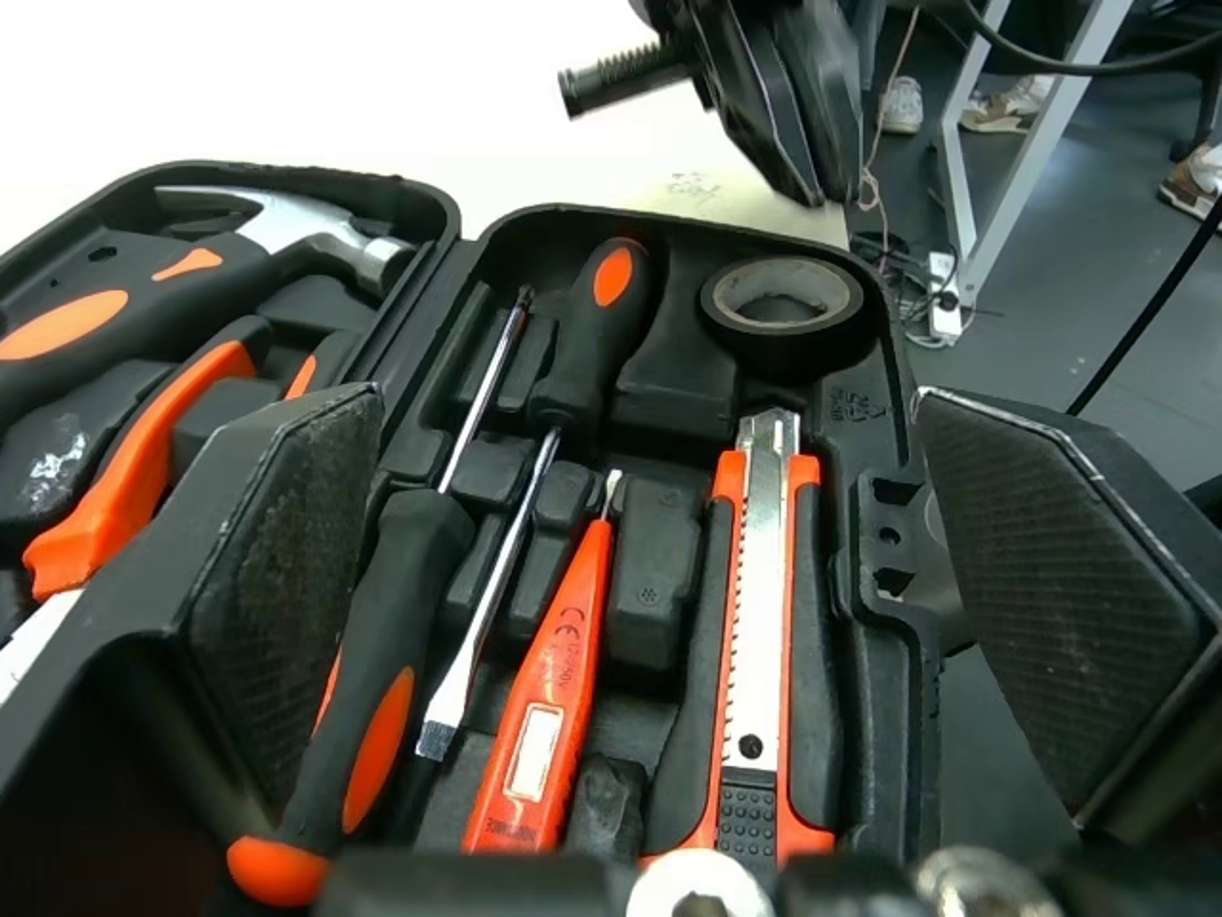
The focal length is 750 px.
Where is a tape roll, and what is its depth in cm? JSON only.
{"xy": [787, 316], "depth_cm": 23.6}
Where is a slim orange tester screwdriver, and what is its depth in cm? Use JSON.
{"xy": [524, 797], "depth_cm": 14.6}
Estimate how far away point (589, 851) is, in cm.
14.4
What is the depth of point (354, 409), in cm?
8.8
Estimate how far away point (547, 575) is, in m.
0.183
